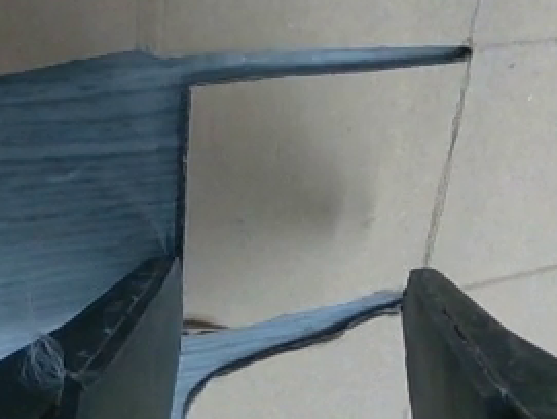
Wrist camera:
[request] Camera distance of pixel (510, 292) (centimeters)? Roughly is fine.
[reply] 20 cm.
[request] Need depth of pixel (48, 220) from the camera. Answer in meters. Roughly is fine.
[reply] 0.14 m.
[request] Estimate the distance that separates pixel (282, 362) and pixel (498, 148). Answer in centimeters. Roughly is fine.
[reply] 7 cm.
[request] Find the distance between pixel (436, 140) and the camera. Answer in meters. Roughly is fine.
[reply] 0.16 m.
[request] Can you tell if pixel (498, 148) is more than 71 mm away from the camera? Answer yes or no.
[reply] Yes.
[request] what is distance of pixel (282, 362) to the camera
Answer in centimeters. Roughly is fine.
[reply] 18 cm.
